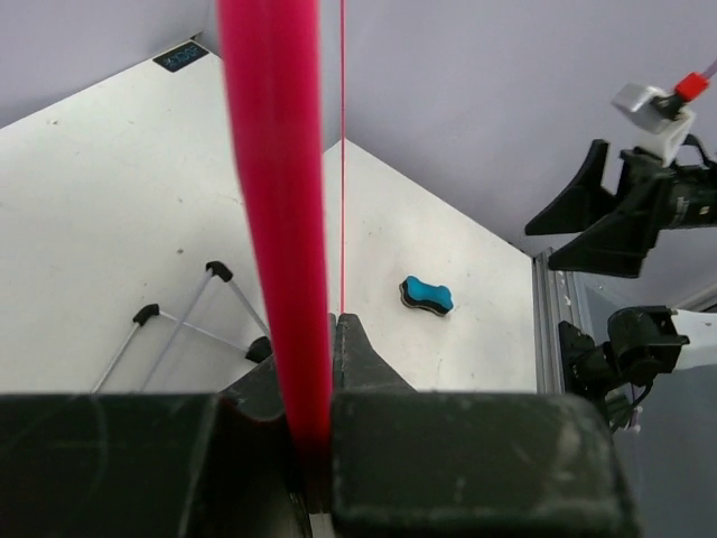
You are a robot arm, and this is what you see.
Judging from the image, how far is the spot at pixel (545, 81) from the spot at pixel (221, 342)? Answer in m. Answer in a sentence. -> A string stretched from the spot at pixel (545, 81) to the spot at pixel (221, 342) would measure 0.609 meters.
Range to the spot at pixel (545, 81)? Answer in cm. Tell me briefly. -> The spot at pixel (545, 81) sits 67.0 centimeters from the camera.
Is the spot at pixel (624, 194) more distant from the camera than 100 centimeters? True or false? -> false
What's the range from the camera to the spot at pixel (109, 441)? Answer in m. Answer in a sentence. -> Along the camera's viewing axis, the spot at pixel (109, 441) is 0.032 meters out.
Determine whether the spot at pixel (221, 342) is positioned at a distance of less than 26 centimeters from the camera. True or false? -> false
